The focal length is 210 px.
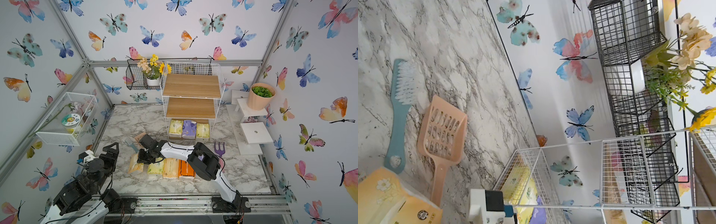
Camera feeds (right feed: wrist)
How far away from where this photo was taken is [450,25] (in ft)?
1.448

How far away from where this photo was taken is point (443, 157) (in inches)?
14.33

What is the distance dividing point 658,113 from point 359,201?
67.4cm

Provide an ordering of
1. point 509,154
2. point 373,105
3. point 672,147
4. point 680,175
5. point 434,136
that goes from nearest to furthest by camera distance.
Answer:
point 373,105 → point 434,136 → point 509,154 → point 672,147 → point 680,175

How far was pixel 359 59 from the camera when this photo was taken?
0.260m

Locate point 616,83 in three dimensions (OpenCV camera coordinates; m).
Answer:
(0.166, -0.058, 0.495)

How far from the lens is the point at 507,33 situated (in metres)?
0.656

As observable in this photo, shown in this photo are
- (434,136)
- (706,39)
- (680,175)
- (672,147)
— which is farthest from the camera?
(680,175)

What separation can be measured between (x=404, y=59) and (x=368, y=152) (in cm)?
14.8

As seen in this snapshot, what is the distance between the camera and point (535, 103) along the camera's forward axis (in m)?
0.752

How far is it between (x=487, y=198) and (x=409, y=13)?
1.043 ft

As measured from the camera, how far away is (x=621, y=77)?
0.478 m

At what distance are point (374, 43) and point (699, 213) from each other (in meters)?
0.701

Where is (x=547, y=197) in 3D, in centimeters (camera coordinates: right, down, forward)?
(3.3, 28.7, 77.5)

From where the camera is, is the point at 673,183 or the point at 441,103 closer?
the point at 441,103

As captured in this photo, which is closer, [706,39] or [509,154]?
[706,39]

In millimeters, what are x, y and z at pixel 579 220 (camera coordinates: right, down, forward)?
(179, 441, 955)

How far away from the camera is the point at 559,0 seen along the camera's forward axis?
1.936 ft

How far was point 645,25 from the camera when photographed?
546 mm

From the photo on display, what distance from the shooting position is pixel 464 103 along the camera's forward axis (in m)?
0.443

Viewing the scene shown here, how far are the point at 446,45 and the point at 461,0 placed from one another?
0.451 feet

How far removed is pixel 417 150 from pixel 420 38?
186 millimetres

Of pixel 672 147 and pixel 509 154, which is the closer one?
pixel 509 154
